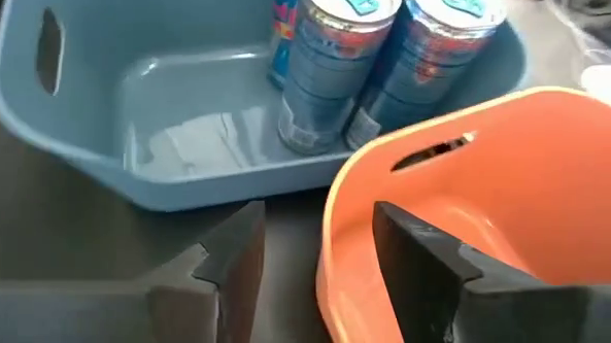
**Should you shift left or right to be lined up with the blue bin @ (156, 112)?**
left

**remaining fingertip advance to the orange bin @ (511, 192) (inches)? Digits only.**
4.2

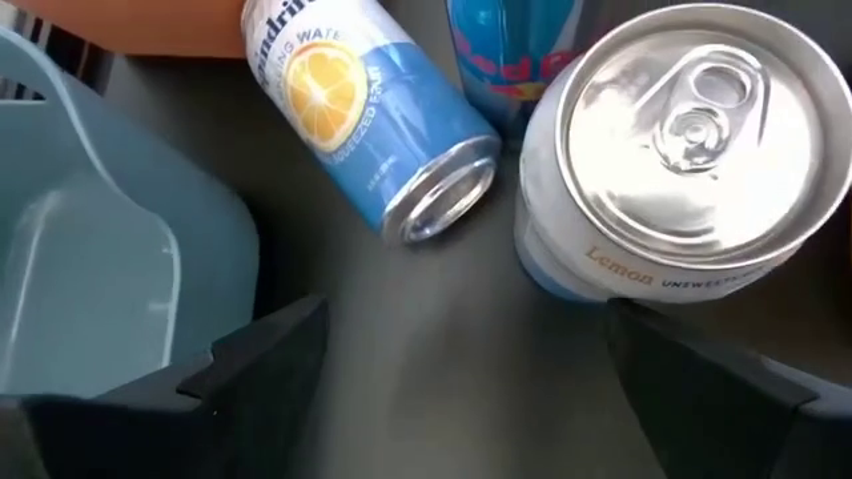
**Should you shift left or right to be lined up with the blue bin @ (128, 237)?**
left

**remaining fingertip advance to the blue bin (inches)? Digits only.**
5.1

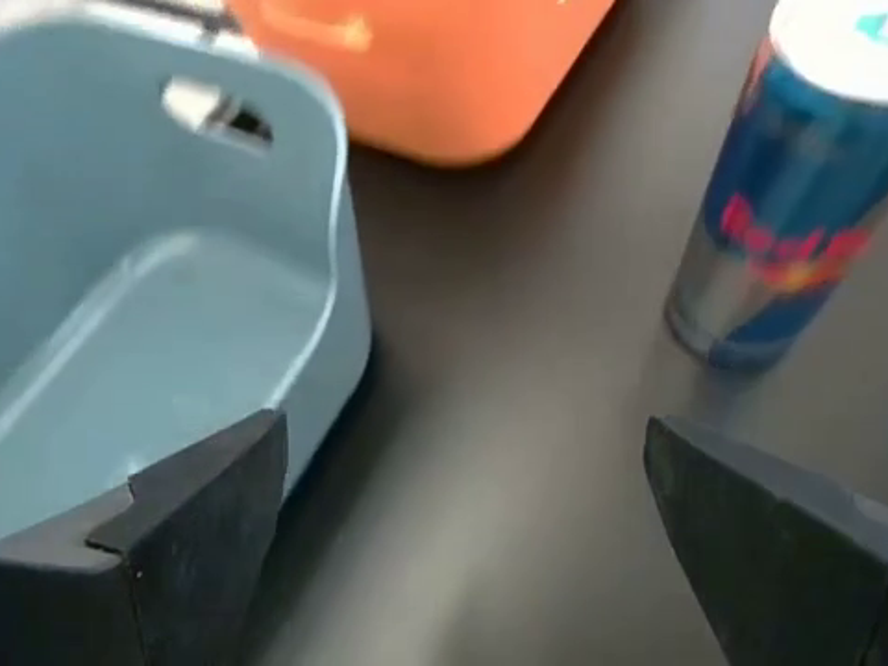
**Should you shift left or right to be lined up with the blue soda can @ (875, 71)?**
right

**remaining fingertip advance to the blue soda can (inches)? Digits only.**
2.1

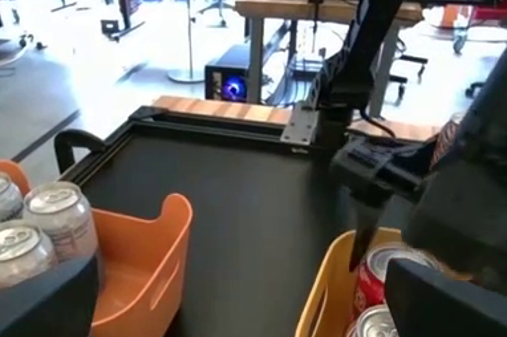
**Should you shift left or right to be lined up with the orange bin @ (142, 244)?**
left

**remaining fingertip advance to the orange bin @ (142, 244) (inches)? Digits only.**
14.1

